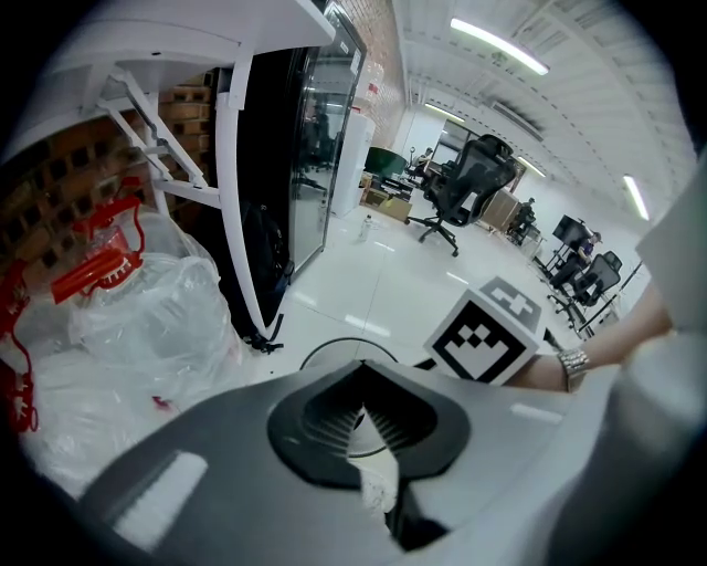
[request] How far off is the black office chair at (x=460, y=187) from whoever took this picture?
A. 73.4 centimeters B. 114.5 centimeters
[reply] B. 114.5 centimeters
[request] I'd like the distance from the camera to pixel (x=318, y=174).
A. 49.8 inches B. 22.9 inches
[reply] B. 22.9 inches
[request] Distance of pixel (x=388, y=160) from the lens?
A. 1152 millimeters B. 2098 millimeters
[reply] B. 2098 millimeters
